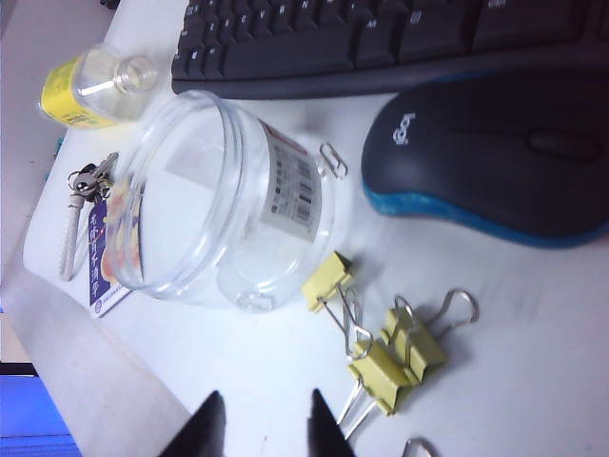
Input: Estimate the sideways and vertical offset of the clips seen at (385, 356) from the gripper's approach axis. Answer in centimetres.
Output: 3.7 centimetres right; 4.8 centimetres down
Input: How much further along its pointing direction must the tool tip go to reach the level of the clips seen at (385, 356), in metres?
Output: approx. 0.055 metres
